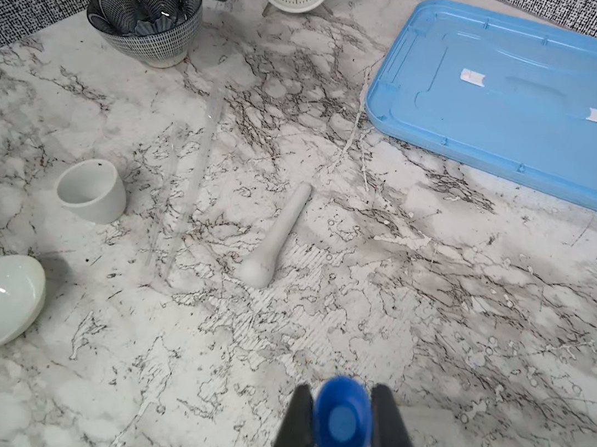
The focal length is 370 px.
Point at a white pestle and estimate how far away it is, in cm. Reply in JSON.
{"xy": [255, 272], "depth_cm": 27.0}
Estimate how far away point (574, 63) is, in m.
0.45
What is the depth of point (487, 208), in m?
0.33
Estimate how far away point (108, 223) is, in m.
0.31
